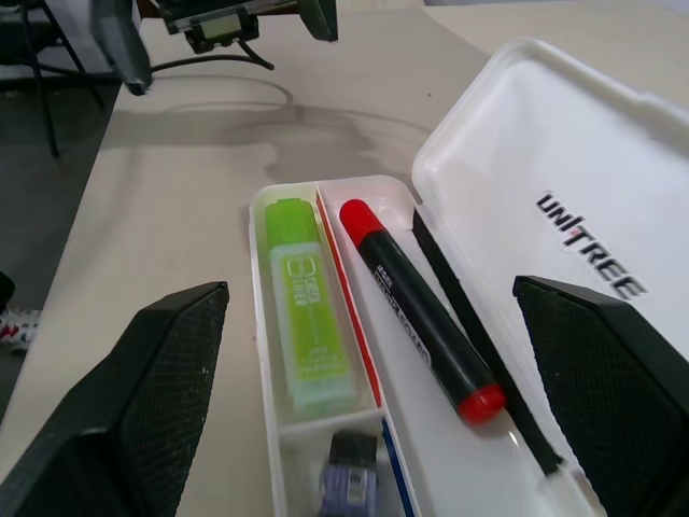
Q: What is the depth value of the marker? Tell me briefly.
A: It's roughly 18 centimeters from the lens.
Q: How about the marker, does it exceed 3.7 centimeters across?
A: no
